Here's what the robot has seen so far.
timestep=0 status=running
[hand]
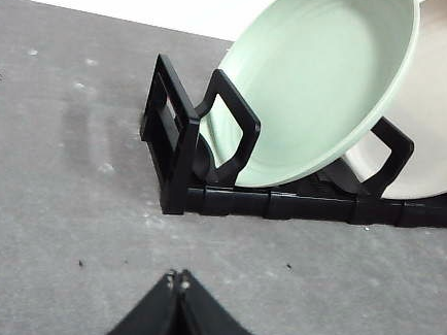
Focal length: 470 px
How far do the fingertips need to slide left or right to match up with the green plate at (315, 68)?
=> It's 11.3 centimeters right.
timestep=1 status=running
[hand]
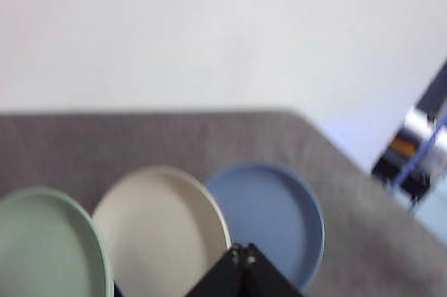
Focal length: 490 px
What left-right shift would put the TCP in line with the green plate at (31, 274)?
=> Close to 19.6 centimeters left.
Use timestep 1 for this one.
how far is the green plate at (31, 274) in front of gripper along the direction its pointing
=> About 27.6 centimeters along the axis.
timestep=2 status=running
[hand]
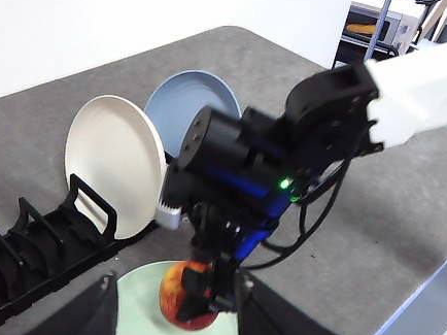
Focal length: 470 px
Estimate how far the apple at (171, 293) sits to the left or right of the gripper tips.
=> My estimate is 0.7 centimeters left.
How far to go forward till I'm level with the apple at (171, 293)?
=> Something like 33.7 centimeters.
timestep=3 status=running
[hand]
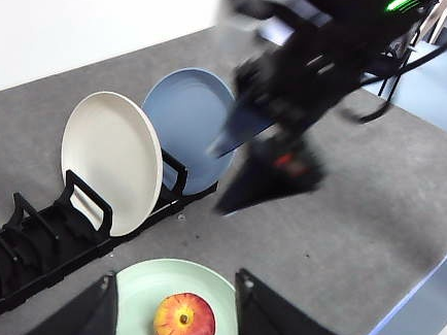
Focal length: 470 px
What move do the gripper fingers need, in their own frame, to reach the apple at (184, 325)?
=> Go 0.8 centimeters right, 24.6 centimeters down and 31.5 centimeters forward.
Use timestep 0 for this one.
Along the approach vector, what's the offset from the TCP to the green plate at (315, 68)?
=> About 28.2 centimeters along the axis.
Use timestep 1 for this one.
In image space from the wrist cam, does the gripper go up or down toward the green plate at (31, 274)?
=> The gripper should go down.
